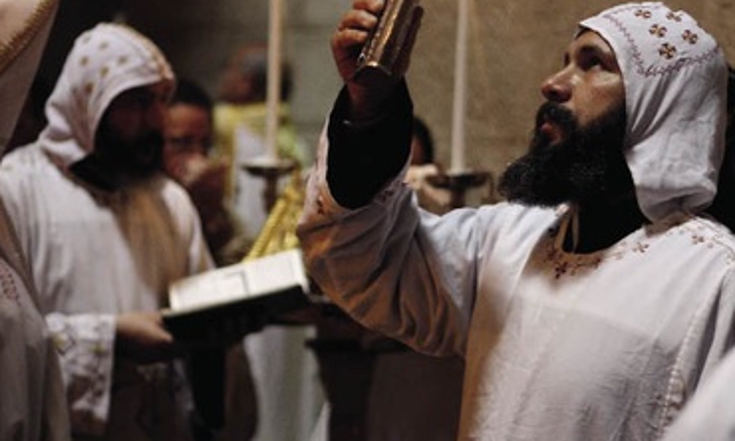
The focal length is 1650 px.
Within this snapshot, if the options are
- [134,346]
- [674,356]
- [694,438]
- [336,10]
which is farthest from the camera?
[336,10]

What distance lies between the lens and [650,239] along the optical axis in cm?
322

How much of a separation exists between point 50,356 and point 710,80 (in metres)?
1.42

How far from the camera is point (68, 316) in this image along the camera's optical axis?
15.6 feet

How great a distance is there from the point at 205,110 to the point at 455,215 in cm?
396

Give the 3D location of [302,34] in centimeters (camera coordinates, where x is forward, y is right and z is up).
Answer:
(962, -38, 108)

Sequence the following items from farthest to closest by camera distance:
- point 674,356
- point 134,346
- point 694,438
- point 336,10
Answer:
point 336,10 > point 134,346 > point 674,356 > point 694,438

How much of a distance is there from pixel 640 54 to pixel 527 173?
0.32m

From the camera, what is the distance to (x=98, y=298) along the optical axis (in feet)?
16.2

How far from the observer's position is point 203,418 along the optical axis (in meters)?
4.99

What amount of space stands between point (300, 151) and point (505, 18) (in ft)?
14.1

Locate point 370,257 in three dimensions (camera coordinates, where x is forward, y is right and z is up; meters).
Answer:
(3.36, 0.01, -0.07)

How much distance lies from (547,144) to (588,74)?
16 centimetres

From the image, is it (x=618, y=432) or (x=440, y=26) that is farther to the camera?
(x=440, y=26)

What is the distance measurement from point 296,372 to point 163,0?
10.6 feet

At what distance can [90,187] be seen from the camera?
5.08 metres

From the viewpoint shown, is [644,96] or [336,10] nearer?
[644,96]

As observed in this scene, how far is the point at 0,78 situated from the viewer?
288 centimetres

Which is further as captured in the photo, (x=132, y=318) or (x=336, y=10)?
(x=336, y=10)

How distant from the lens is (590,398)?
308 centimetres

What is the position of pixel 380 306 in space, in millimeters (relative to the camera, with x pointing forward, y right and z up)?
(3419, 27, -179)

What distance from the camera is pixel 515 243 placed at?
11.3ft

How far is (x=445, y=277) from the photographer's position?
3.42 metres
